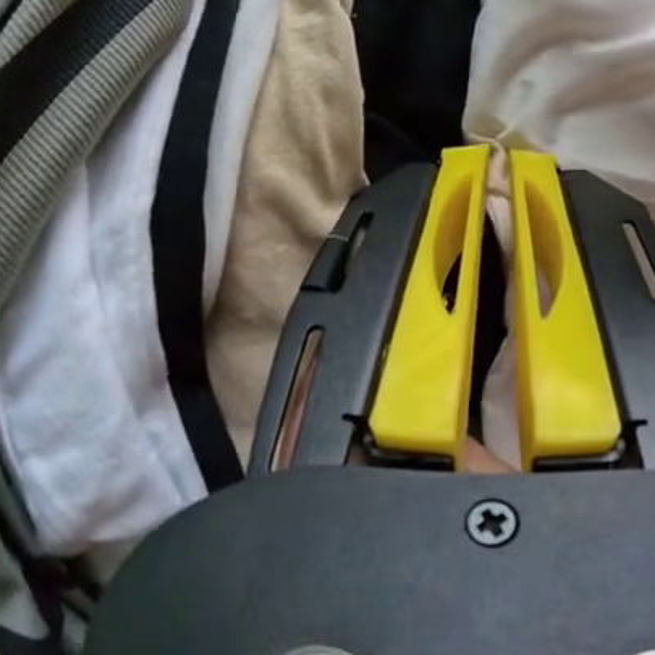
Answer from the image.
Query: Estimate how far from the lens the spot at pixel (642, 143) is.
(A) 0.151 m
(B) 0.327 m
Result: A
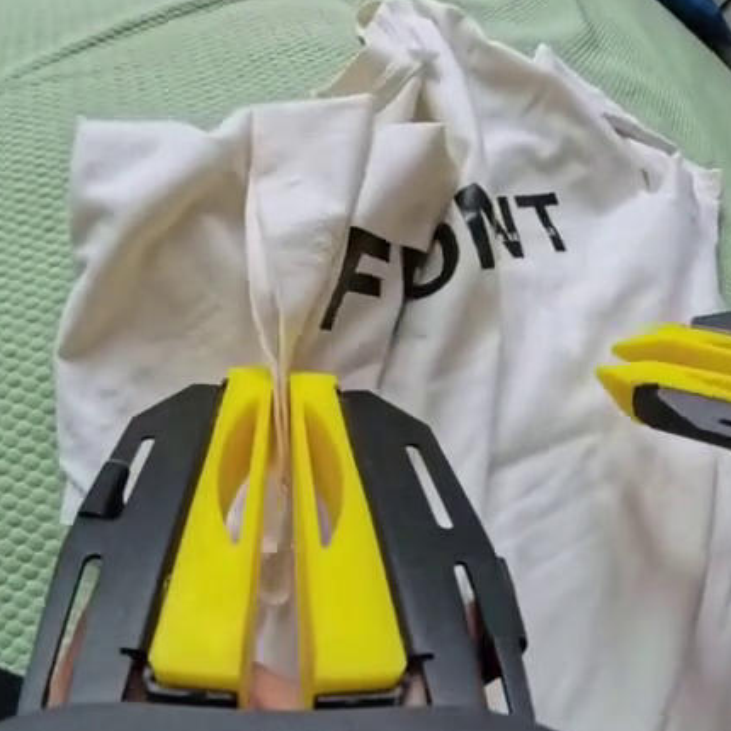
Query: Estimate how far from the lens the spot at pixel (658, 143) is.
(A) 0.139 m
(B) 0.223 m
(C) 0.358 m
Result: C
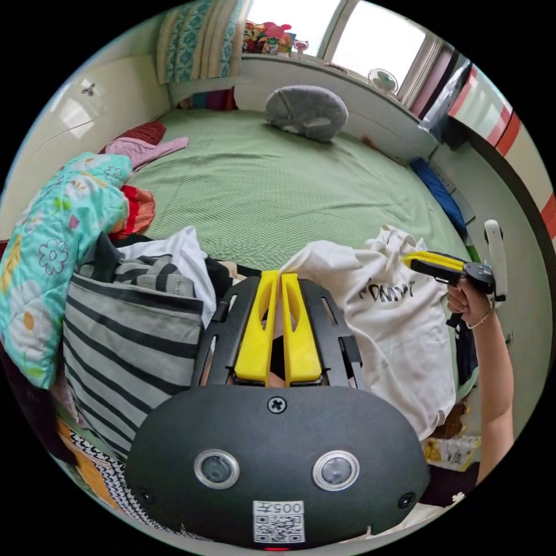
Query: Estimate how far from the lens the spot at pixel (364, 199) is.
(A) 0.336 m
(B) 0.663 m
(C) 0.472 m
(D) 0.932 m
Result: C
